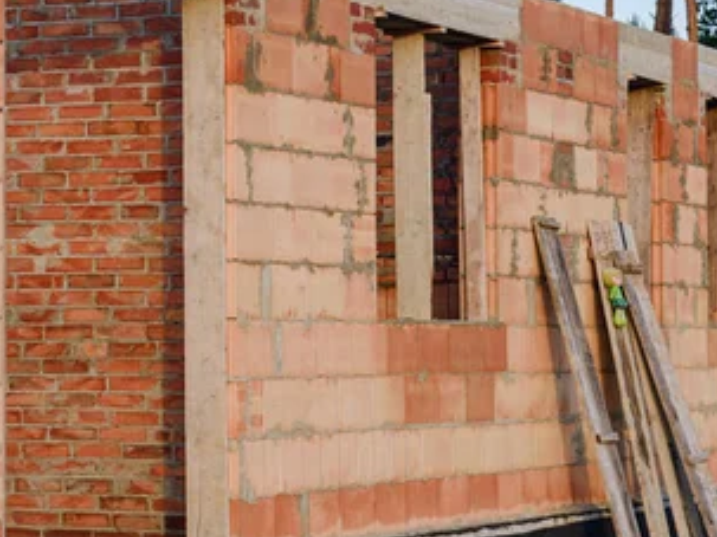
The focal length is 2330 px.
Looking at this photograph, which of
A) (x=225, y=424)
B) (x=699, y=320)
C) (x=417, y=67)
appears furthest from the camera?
(x=699, y=320)

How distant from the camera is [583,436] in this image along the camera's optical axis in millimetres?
13544

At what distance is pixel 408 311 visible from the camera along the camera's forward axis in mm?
11872

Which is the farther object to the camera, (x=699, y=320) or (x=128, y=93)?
(x=699, y=320)

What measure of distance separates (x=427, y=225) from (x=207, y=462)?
2.22 metres

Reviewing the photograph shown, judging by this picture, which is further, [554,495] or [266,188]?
[554,495]

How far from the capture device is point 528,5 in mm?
12989

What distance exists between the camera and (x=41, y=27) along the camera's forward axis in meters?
11.7

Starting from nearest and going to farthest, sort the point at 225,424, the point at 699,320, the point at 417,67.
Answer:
the point at 225,424
the point at 417,67
the point at 699,320

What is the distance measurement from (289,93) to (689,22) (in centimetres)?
2655

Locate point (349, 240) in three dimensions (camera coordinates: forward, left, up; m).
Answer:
(11.18, 0.05, 0.14)

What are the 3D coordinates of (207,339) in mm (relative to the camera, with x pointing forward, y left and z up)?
(10256, 665, -312)

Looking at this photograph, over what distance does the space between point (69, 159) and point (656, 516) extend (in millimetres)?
4017

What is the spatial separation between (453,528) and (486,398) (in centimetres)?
79

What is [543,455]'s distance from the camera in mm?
13050

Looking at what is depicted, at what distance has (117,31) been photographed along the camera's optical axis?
11559 mm

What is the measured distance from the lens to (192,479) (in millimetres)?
10252

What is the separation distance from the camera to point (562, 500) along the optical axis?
43.3 feet

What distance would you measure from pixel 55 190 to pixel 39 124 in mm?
343

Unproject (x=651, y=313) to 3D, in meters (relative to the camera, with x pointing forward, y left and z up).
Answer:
(13.36, -1.68, -0.26)

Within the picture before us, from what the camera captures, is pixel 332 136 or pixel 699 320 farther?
pixel 699 320

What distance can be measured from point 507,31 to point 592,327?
1.91 meters

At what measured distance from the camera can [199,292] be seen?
33.7 ft
